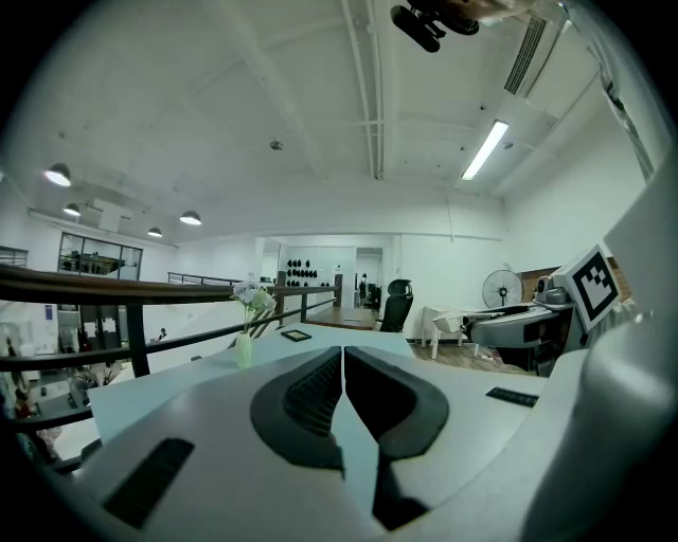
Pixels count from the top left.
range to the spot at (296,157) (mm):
2771
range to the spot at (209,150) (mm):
2177
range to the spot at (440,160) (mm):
2367
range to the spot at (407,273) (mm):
2905
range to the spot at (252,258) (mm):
3867
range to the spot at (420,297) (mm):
2803
